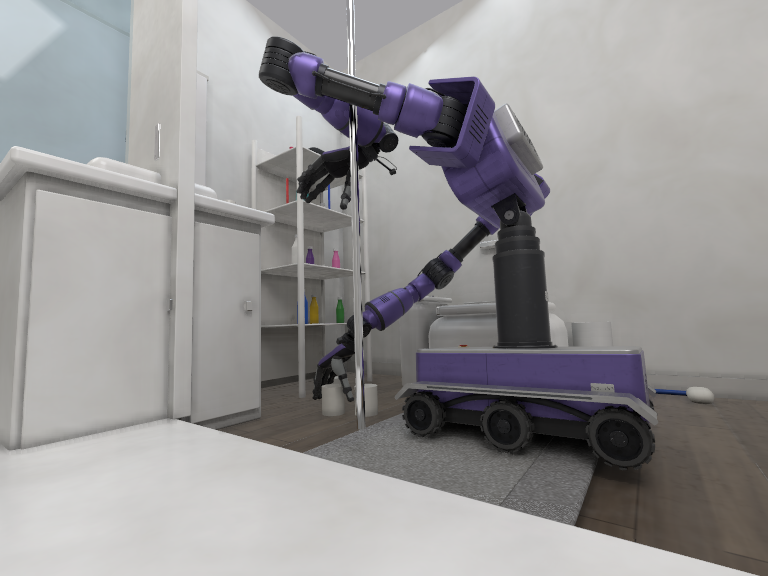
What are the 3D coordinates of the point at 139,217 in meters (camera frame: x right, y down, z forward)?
(-0.827, -0.238, 1.232)

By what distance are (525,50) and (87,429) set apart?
2883 mm

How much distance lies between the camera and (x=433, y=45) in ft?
8.888

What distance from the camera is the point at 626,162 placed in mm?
1949

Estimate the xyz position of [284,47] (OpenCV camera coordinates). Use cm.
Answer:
(-27.4, -66.3, 100.5)

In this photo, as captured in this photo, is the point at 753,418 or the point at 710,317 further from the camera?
the point at 710,317

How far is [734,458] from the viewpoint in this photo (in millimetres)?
974

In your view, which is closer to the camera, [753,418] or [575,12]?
[753,418]

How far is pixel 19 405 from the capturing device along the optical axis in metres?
0.975

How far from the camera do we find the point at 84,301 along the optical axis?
1093 mm

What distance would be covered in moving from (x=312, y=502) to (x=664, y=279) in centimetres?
198.6

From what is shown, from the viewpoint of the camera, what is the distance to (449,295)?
2514mm

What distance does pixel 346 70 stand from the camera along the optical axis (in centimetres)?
323.0

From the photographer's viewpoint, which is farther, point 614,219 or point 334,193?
point 334,193

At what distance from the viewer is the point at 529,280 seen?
119.5cm

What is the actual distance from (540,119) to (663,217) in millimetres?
898

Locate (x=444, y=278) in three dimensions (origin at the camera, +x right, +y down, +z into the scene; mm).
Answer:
(280, -44, 1687)

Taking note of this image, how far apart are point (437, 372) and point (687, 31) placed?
215.3 cm

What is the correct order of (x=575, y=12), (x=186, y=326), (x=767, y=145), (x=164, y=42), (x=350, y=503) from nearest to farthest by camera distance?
(x=350, y=503) < (x=186, y=326) < (x=164, y=42) < (x=767, y=145) < (x=575, y=12)

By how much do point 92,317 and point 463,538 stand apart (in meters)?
1.190

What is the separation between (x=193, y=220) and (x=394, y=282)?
1.664 metres

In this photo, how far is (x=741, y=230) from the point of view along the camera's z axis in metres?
1.670

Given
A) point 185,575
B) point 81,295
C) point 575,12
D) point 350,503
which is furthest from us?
point 575,12
